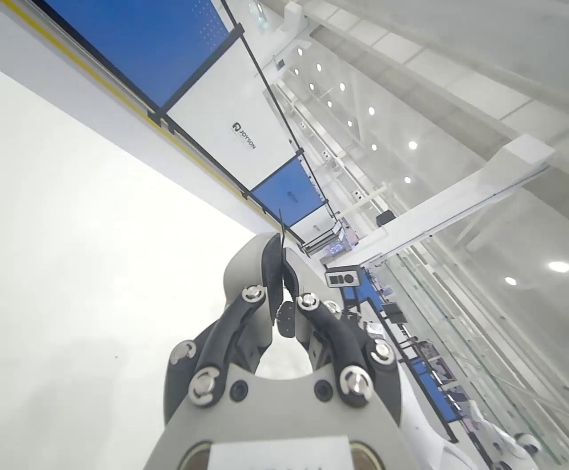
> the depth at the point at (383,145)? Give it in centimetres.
505 centimetres
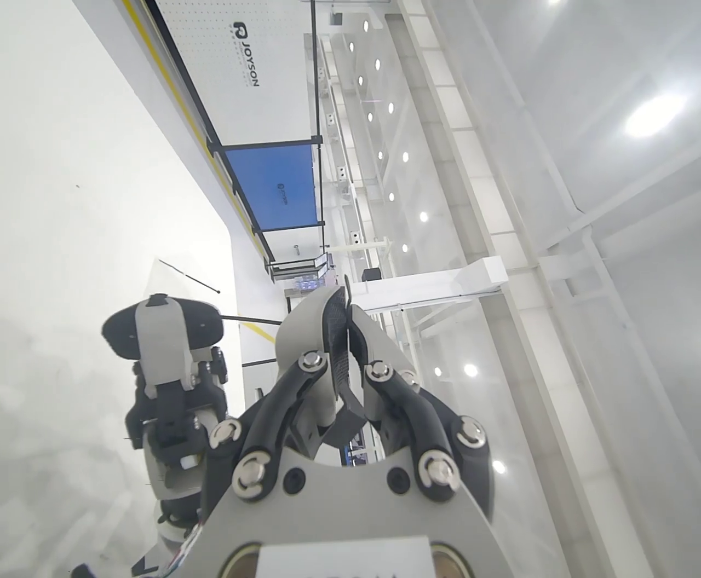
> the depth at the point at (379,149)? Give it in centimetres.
482 centimetres
